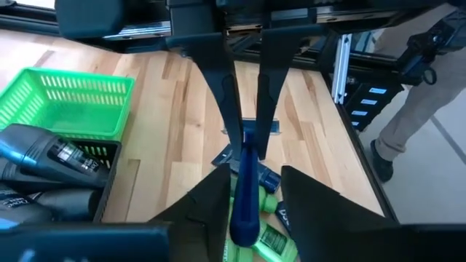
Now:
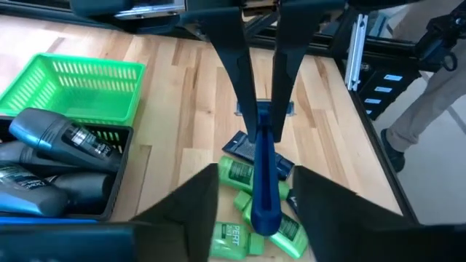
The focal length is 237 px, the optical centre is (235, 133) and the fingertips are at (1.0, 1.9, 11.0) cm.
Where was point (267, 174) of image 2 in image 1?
[249, 187]
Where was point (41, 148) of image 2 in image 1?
[25, 164]
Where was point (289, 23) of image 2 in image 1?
[270, 47]
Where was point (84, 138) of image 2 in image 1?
[70, 154]
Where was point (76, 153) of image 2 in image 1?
[62, 169]
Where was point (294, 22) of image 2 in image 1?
[275, 47]
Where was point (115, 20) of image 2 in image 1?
[103, 42]
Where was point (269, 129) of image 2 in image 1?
[254, 146]
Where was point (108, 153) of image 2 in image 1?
[96, 169]
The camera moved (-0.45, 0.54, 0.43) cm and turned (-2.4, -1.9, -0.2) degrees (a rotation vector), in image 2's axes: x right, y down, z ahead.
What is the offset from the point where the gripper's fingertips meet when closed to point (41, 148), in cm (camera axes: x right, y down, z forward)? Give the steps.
Match in image 1: (25, 164)
Lens distortion: small
Without the rotation = (25, 164) rotated by (2.4, 1.9, 0.2) degrees = (39, 153)
Shift in y = 153 - 148 = 5 px, too small to triangulate
Depth by eye: about 23.7 cm
Right of the camera: about -19.7 cm
Down from the camera: about 1.5 cm
Offset = (right, down, depth) - fingertips = (-19.7, 1.5, 23.7) - (1.0, 1.9, 11.0) = (-20.7, -0.4, 12.7) cm
Is that point where the fingertips would close? no
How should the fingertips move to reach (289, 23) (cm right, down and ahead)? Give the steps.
Match in image 1: (270, 47)
Lens distortion: small, but the point shifts too little to triangulate reliably
Depth by eye: about 11.2 cm
Right of the camera = (x - centre x) * depth / focal length = (289 - 235) * 11.2 / 237 = 2.6 cm
Down from the camera = (y - centre y) * depth / focal length = (23 - 133) * 11.2 / 237 = -5.2 cm
Offset = (right, down, depth) - fingertips = (2.6, -5.2, 11.2) - (1.0, 1.9, 11.0) = (1.6, -7.1, 0.2) cm
Is that point where the fingertips would close? no
